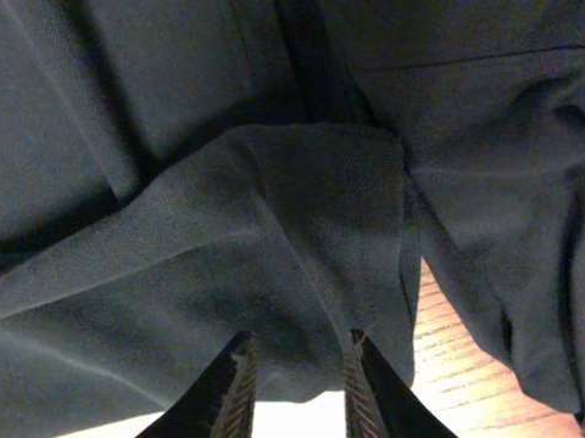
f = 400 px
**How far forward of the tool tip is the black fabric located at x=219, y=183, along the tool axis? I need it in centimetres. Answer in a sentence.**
In the pointing direction, the distance still to close between the jaws and the black fabric located at x=219, y=183 is 4.5 cm.

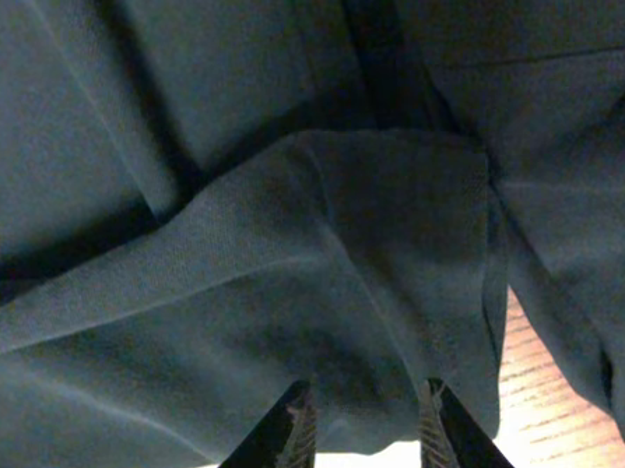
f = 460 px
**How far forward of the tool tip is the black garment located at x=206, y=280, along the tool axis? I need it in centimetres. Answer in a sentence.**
In the pointing direction, the distance still to close between the jaws and the black garment located at x=206, y=280 is 4.6 cm.

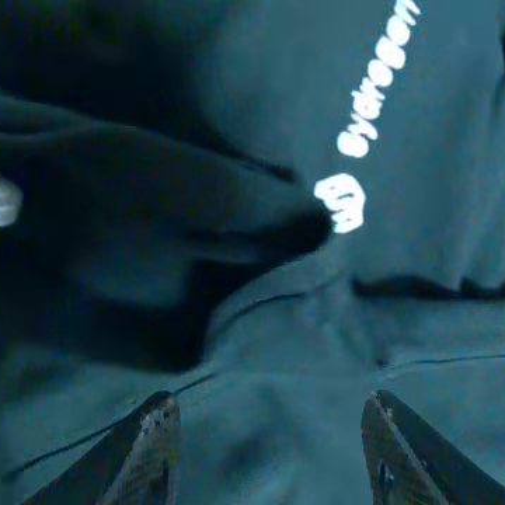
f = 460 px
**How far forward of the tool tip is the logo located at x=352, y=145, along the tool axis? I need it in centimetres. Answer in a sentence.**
In the pointing direction, the distance still to close between the jaws and the logo located at x=352, y=145 is 11.9 cm.

